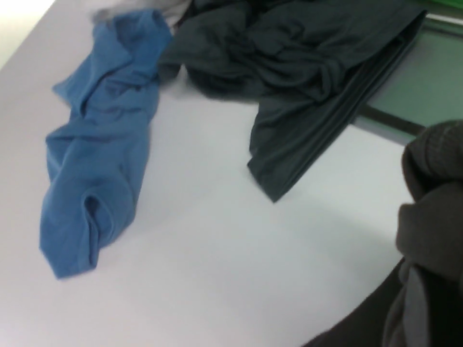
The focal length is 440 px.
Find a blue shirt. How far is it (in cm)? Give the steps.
Location: (97, 144)
Edges: (49, 134), (148, 152)
Size in the image = sqrt((148 - 49)^2 + (152 - 134)^2) = 101 px
Actual size ≈ 11.2 cm
Depth = focal length * actual size / size in the image = 440 * 11.2 / 101 = 48.8 cm
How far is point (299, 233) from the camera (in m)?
0.356
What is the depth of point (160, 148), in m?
0.478
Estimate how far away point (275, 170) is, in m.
0.389
